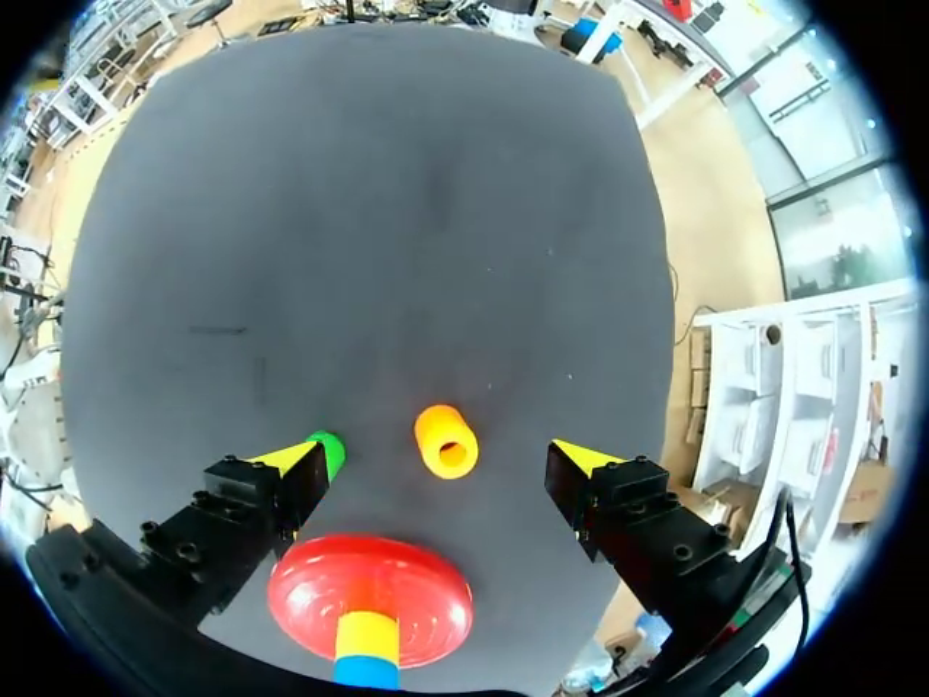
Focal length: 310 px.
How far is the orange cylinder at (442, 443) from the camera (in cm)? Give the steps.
Physical span ~ 2.8 cm
Endpoints: (421, 456), (470, 427)
Apparent span = sqrt((470 - 421)**2 + (456 - 427)**2) = 57 px
Distance = focal length * physical span / apparent span = 310 * 2.8 / 57 = 15.2 cm
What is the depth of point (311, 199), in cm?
18.6
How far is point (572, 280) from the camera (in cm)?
20.5
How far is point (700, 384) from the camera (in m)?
1.072
